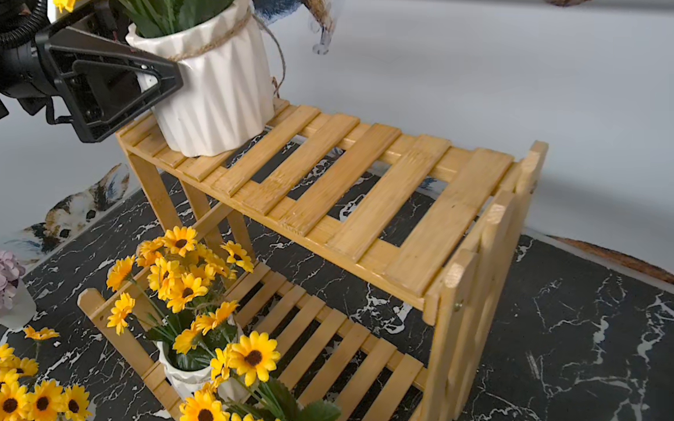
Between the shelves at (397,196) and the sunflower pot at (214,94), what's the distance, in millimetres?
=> 129
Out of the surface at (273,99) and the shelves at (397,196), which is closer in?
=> shelves at (397,196)
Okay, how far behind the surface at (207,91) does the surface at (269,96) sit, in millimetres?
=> 37
